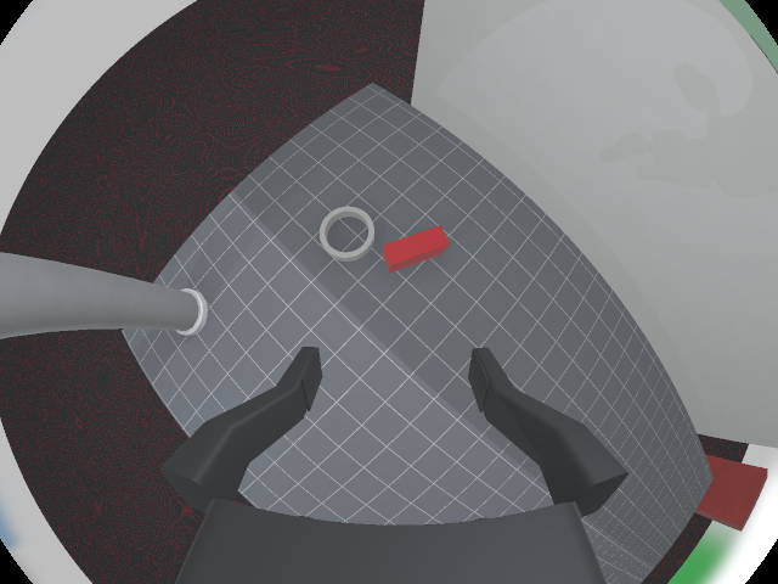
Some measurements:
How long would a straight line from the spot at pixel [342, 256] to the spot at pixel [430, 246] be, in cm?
15
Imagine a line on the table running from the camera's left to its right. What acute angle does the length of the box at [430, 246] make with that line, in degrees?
21
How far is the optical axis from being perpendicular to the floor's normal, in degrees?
81
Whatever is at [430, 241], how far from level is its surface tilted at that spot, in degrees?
1
